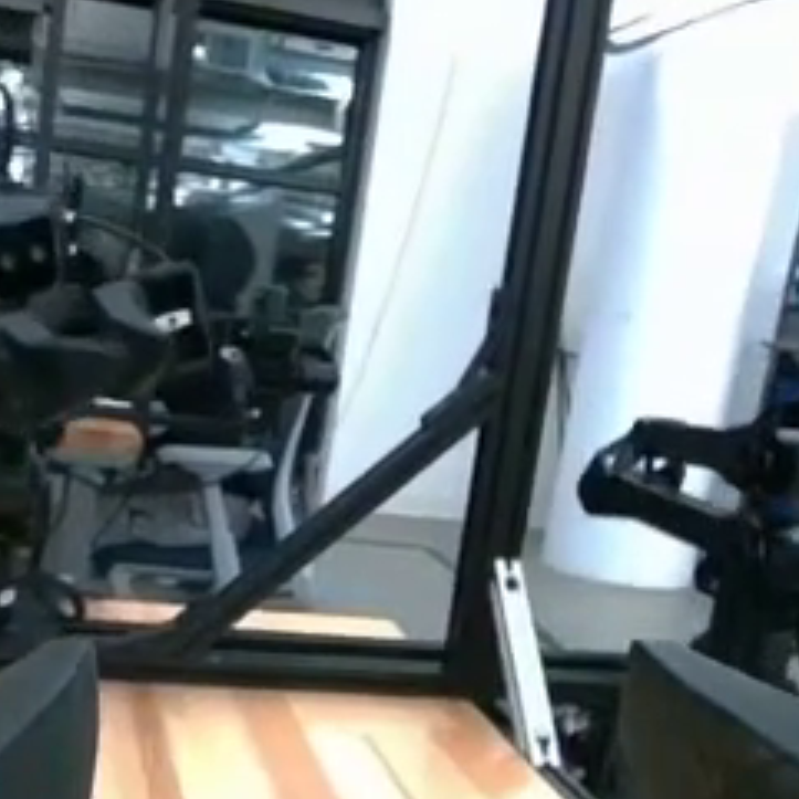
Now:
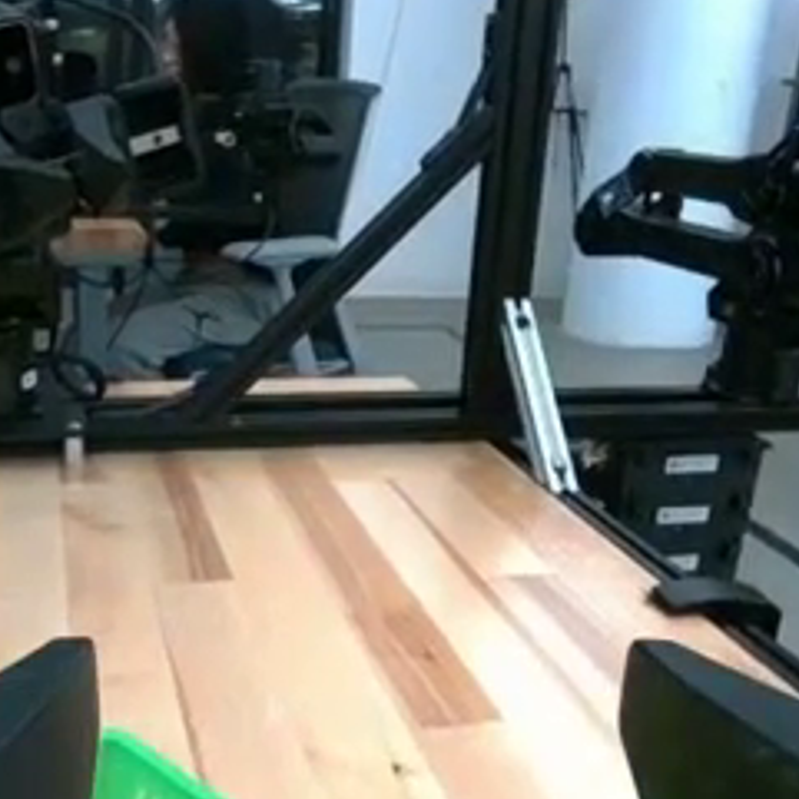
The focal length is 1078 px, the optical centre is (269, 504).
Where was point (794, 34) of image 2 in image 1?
[772, 303]
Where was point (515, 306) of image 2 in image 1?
[505, 567]
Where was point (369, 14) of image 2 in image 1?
[374, 250]
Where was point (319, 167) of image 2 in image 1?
[316, 392]
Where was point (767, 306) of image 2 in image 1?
[754, 587]
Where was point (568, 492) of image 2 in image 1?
[550, 766]
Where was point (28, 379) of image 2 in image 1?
[5, 596]
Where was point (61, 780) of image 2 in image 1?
on the gripper
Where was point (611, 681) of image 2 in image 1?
out of view
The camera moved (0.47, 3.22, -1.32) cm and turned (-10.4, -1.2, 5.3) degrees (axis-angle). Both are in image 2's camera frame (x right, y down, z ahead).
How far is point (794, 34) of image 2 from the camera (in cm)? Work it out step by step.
Match in image 1: (772, 303)
Lens distortion: small
Without the rotation = (772, 303) rotated by (10.4, 1.2, -5.3) degrees = (798, 37)
Disparity in x = 798 − 794 = 4 px, too small to triangulate
Depth ≈ 418.0 cm
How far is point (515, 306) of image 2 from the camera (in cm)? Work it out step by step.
Match in image 1: (505, 567)
Lens distortion: small
Without the rotation = (505, 567) rotated by (10.4, 1.2, -5.3) degrees = (526, 347)
Disparity in y = 347 − 306 = 41 px
Pixels from centre = 347 − 504 = -157 px
Depth = (focal length × move down − pixels from centre × move ahead) / disparity = (1078 × 3.22 − (-157) × (-1.32)) / 41 = (3471.16 − 207.24) / 41 = 3263.92 / 41 = 79.6 cm
